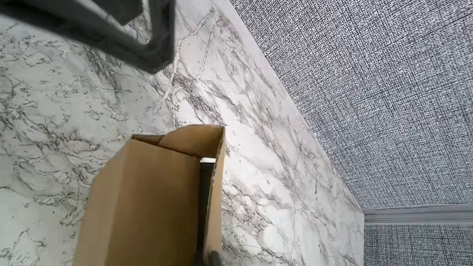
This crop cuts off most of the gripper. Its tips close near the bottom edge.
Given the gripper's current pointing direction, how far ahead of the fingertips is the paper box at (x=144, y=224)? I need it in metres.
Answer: 0.021 m.
